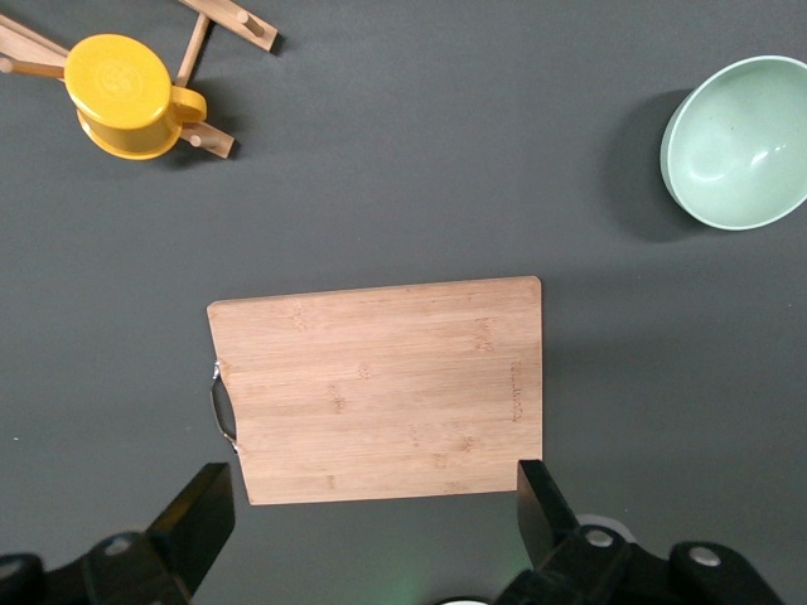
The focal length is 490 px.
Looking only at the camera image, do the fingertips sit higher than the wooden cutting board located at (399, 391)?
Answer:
No.
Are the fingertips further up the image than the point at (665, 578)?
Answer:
Yes.
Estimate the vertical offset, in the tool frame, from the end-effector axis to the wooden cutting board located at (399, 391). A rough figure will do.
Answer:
5cm down.
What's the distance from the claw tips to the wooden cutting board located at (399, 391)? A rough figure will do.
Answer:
35cm.
